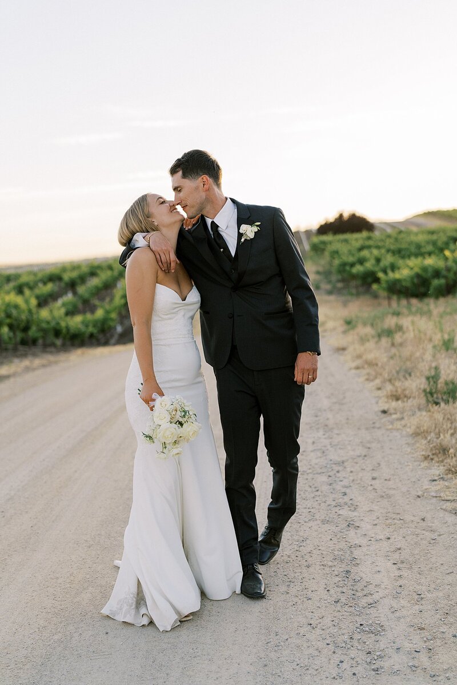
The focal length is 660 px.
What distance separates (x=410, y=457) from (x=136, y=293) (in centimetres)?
308

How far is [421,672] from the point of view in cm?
255

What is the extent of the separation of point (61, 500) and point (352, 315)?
1224 cm

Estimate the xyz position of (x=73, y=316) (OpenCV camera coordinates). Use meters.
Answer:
(-5.88, -1.00, 25.05)

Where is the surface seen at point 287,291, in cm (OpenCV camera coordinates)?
(32, -27, 357)

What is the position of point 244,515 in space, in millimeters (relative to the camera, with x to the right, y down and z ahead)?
(87, 930, 3551)

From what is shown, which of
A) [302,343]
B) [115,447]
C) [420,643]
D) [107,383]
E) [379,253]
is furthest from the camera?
[379,253]

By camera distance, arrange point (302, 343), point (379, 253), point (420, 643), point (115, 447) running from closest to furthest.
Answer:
1. point (420, 643)
2. point (302, 343)
3. point (115, 447)
4. point (379, 253)

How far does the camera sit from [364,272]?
24000 millimetres

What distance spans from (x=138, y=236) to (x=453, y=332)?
294 inches

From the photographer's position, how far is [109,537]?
425 centimetres

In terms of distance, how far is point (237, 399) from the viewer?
3.51 metres

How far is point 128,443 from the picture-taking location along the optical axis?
6613 mm

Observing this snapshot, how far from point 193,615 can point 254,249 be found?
184cm

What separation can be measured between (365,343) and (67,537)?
25.2 ft

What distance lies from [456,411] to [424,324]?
6.47 m

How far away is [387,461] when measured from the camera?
5336 mm

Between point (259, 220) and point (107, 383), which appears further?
point (107, 383)

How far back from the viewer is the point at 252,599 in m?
3.32

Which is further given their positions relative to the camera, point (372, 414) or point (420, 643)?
point (372, 414)

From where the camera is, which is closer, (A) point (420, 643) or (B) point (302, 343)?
(A) point (420, 643)

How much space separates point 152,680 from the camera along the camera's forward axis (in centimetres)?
267

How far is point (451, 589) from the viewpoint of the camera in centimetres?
318
